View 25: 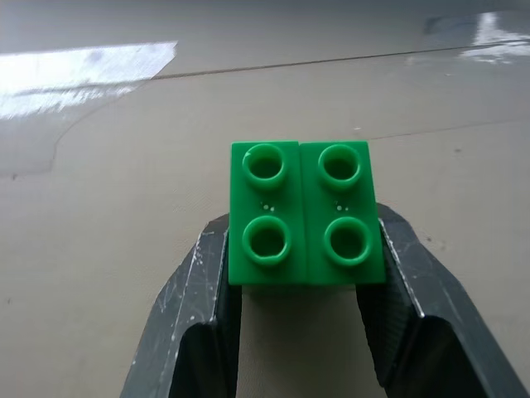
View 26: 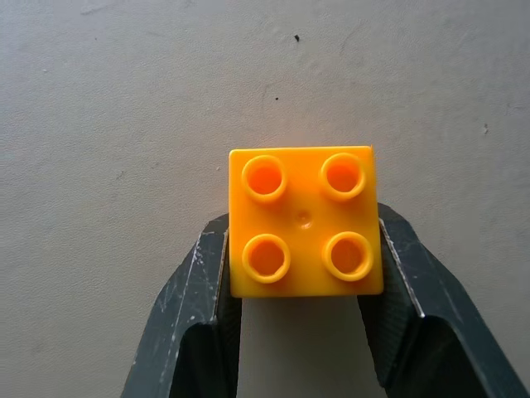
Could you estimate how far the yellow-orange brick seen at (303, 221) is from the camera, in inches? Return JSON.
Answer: {"value_in": 3.0}
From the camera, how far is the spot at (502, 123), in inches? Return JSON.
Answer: {"value_in": 4.3}
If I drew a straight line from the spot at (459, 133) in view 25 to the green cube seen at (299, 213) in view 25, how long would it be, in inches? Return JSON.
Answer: {"value_in": 3.8}
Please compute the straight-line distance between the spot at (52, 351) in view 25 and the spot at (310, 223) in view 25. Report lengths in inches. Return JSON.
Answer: {"value_in": 3.1}
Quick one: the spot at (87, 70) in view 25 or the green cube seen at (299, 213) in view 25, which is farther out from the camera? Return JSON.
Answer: {"value": "spot at (87, 70) in view 25"}
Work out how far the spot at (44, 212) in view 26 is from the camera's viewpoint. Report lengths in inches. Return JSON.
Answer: {"value_in": 4.4}
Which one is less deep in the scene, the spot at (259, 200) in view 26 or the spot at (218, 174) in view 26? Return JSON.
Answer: {"value": "spot at (259, 200) in view 26"}
